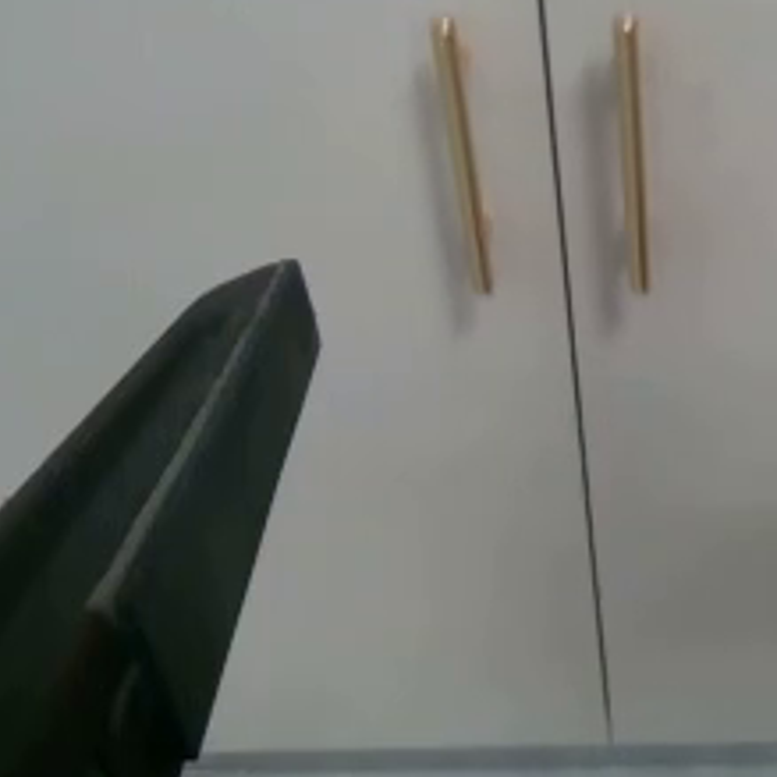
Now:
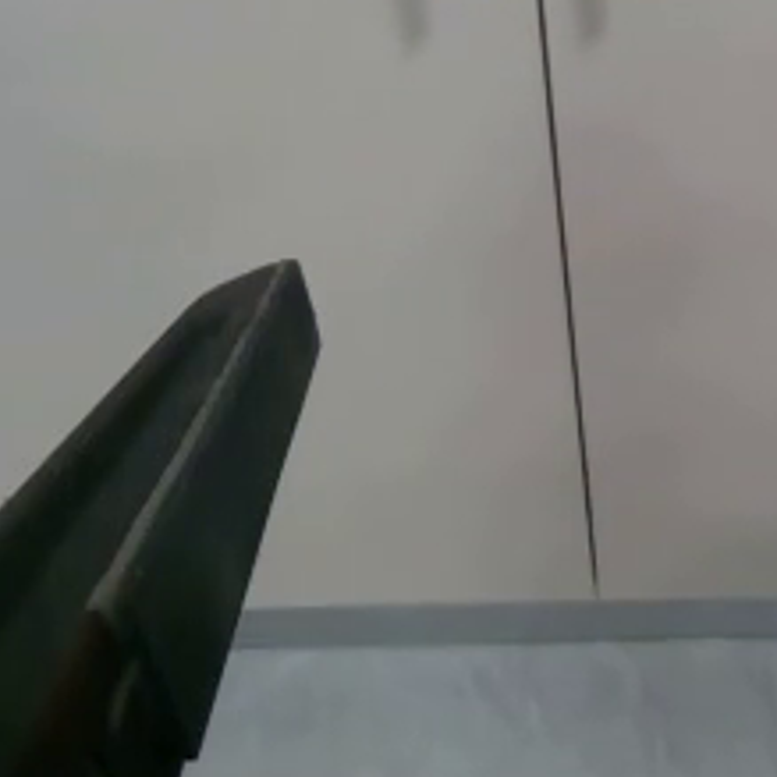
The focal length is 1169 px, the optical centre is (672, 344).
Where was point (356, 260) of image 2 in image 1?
[390, 479]
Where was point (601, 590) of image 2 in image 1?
[613, 732]
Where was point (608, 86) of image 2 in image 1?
[624, 360]
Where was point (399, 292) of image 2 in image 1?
[442, 509]
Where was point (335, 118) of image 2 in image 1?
[391, 382]
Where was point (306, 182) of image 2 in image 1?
[365, 429]
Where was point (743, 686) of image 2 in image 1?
out of view
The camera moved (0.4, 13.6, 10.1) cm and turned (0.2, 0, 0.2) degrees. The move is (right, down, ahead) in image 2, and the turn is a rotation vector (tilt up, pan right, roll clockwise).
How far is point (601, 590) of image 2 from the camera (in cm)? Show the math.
Match in image 1: (613, 732)
Lens distortion: small
Corrected for the turn = (613, 732) rotated by (-0.2, 0, -0.2) degrees = (614, 737)
Shift in y = 737 - 590 = 147 px
Pixels from centre = 737 - 344 = 393 px
Depth = (focal length × move down - pixels from centre × move ahead) / shift = (1169 × 13.6 - 393 × 10.1) / 147 = (15898.4 - 3969.3) / 147 = 11929.1 / 147 = 81.2 cm
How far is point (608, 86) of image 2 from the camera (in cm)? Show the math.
Match in image 1: (624, 360)
Lens distortion: small
Corrected for the turn = (624, 360) rotated by (-0.2, 0, -0.2) degrees = (624, 364)
Shift in y = 364 - 86 = 278 px
Pixels from centre = 364 - 344 = 20 px
Depth = (focal length × move down - pixels from centre × move ahead) / shift = (1169 × 13.6 - 20 × 10.1) / 278 = (15898.4 - 202) / 278 = 15696.4 / 278 = 56.5 cm
